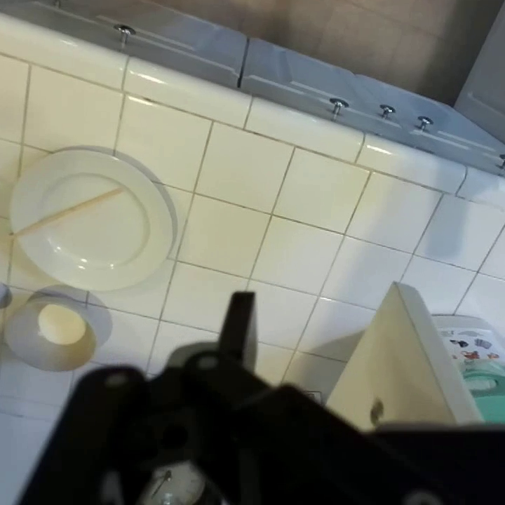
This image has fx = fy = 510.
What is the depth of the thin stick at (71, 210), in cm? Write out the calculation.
Physical size ≈ 16.8 cm
Edge pixels: (12, 236), (123, 188)
Size in the image = √((123 − 12)² + (236 − 188)²) = 121 px
Distance = focal length × physical size ÷ size in the image = 510 × 16.8 ÷ 121 = 70.8 cm
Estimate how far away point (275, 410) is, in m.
0.091
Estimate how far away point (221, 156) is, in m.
0.682
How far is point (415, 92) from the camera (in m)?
1.613
